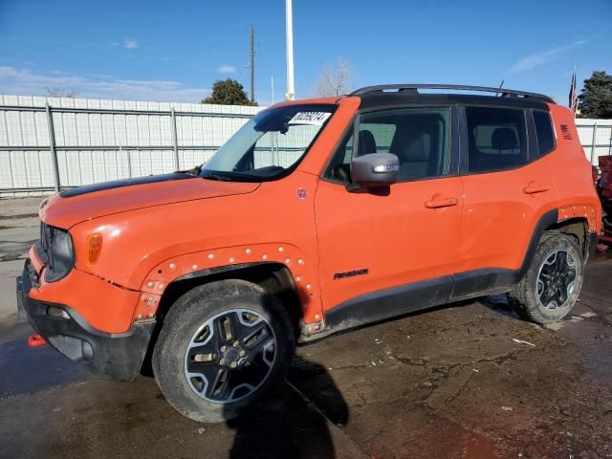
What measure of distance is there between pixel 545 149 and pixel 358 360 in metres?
2.45

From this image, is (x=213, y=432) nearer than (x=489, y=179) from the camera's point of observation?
Yes

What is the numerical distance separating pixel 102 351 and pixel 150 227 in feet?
2.30

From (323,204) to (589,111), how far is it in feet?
173

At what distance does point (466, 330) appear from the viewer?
172 inches

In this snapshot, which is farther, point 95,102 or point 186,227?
point 95,102

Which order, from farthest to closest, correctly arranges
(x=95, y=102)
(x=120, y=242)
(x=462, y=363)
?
(x=95, y=102) > (x=462, y=363) > (x=120, y=242)

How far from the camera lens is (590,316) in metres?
4.65

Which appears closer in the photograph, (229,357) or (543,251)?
(229,357)

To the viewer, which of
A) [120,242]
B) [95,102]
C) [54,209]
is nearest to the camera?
[120,242]

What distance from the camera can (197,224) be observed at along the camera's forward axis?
2.56 meters

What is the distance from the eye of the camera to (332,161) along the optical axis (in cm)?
304

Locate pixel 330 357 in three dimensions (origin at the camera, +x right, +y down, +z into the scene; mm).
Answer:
(197, 1029, 3787)

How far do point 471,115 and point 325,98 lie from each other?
1193 millimetres

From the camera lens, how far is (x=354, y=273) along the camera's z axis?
10.2 feet

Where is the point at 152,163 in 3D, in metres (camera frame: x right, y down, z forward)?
(-5.40, -2.34, 16.52)

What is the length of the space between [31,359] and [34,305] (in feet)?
5.03

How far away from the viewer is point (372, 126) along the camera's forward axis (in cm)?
332

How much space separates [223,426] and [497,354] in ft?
7.51

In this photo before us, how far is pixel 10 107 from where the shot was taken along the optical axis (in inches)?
570

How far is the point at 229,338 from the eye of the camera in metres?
2.80

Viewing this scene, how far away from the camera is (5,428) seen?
9.32 feet

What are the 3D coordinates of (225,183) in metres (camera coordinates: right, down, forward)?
(-0.53, -0.30, 3.06)
